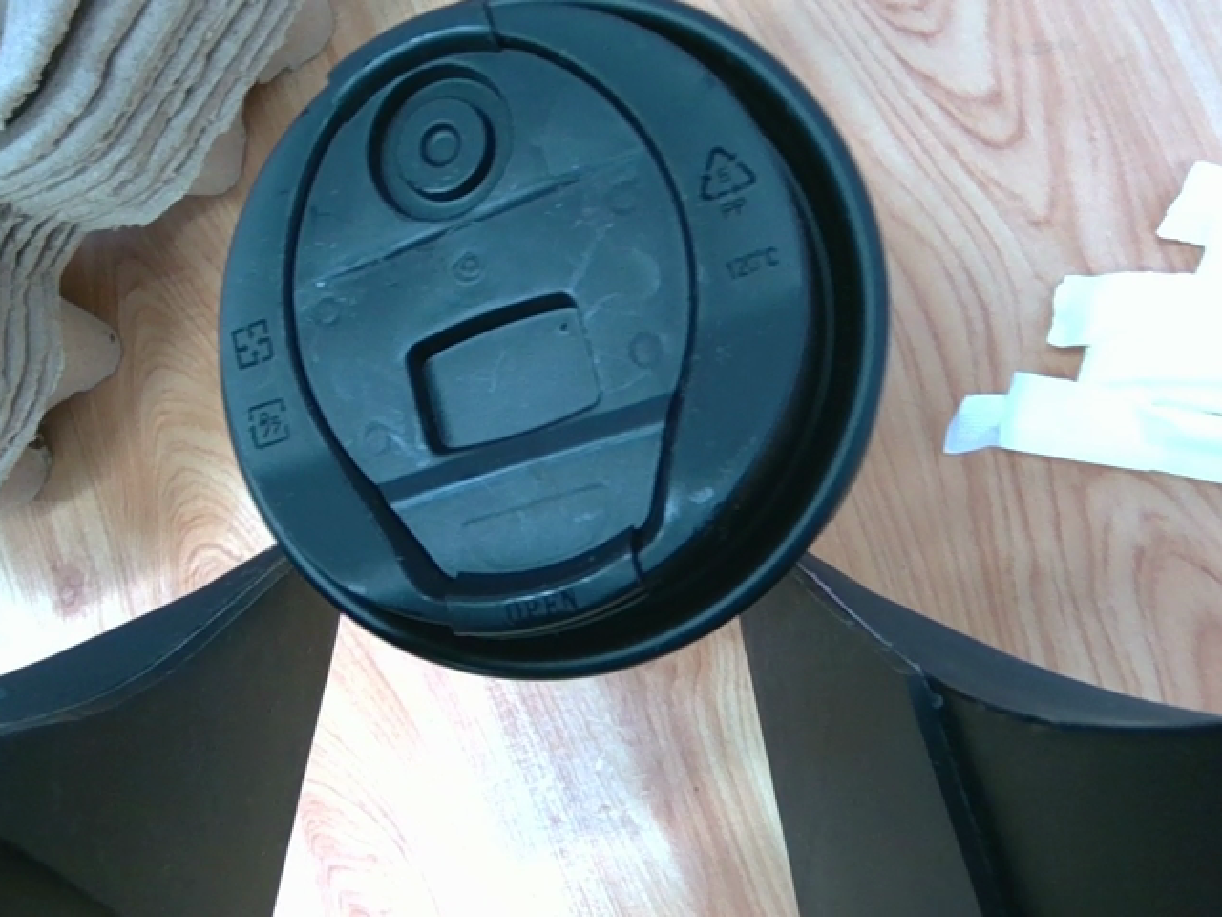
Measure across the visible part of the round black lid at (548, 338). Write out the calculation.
Physical size ≈ 8.2 cm
Edge pixels: (224, 338), (884, 338)
Apparent size = 884 - 224 = 660 px
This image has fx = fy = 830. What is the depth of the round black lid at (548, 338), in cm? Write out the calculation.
Depth = focal length * physical size / apparent size = 830 * 8.2 / 660 = 10.3 cm
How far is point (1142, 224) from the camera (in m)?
0.167
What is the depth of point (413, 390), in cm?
10.0
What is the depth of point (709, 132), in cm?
9.4
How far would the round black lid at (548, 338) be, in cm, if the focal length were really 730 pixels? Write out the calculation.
Depth = focal length * physical size / apparent size = 730 * 8.2 / 660 = 9.1 cm
